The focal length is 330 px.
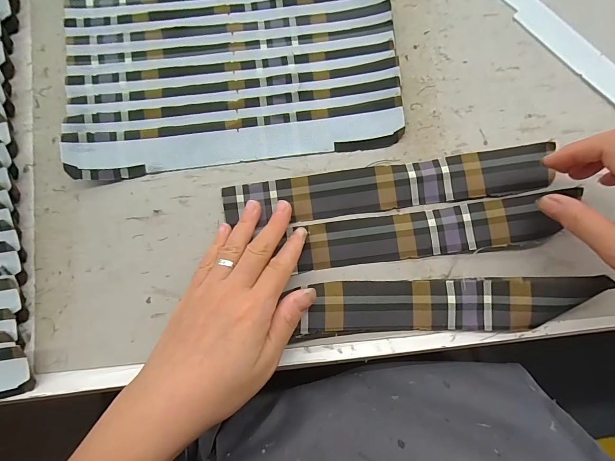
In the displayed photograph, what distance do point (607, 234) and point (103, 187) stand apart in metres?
0.348

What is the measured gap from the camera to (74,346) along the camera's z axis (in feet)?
0.821

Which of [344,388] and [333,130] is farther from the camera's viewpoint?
[333,130]

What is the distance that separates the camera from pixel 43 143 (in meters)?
0.265

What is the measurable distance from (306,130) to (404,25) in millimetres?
124

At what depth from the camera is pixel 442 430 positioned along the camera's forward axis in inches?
7.34

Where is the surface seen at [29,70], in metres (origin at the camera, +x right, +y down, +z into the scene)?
(-0.223, -0.129, 0.268)

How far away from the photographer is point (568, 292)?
23.6cm

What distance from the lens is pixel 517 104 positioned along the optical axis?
277mm

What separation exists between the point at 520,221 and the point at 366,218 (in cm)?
12.4

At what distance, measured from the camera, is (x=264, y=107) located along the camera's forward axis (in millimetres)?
269

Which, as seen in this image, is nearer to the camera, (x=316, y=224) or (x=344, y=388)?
(x=344, y=388)

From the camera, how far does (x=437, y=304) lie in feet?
0.824

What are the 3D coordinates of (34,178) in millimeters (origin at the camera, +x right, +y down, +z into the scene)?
(-212, -40, 259)

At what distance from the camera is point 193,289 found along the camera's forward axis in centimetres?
22.7

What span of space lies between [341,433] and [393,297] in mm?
103

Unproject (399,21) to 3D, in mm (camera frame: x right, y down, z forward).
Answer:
(78, -176, 281)

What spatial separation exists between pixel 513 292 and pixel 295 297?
16.0cm

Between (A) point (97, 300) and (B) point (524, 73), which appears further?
(B) point (524, 73)

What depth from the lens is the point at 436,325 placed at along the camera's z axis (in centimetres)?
25.0

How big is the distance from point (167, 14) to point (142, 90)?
0.222ft
